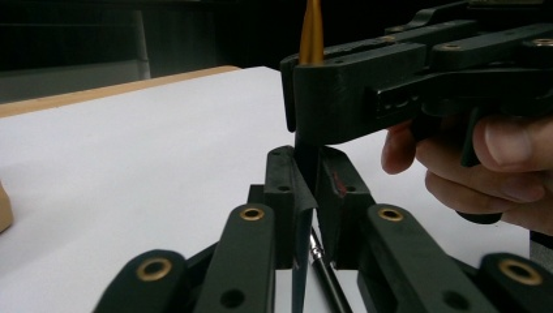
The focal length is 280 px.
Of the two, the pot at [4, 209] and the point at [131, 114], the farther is the point at [131, 114].
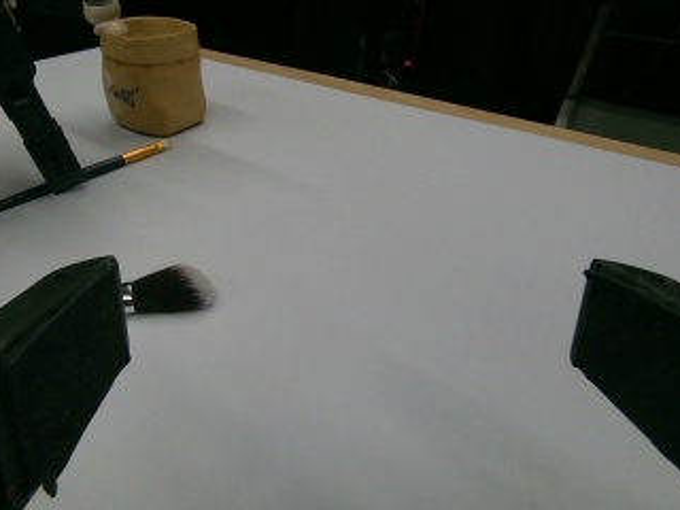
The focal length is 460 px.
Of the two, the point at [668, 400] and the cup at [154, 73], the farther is the cup at [154, 73].
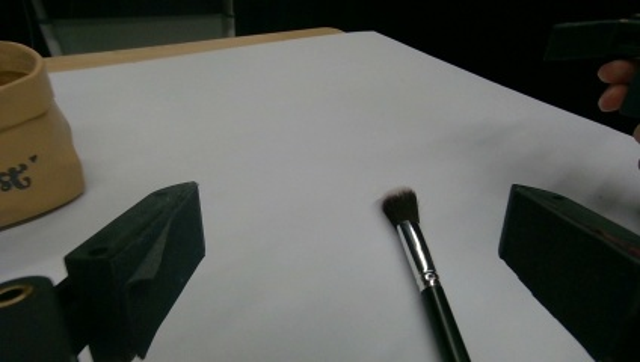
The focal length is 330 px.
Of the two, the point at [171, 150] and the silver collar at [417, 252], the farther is the point at [171, 150].
